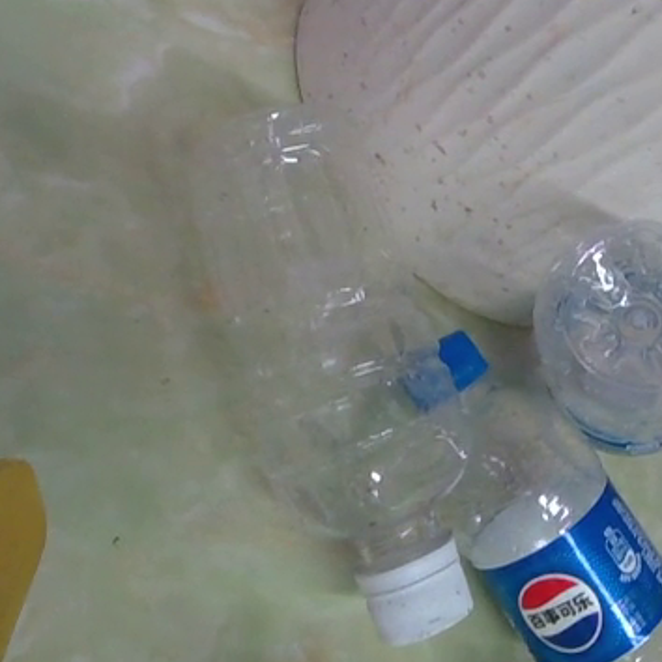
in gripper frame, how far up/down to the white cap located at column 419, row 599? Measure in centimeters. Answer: Move the gripper 11.9cm down.
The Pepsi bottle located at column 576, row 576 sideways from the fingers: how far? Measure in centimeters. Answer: From here, 5.5cm right.
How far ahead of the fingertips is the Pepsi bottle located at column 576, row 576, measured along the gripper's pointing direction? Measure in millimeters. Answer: Approximately 82mm.
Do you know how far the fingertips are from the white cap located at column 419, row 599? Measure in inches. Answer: 5.2in.
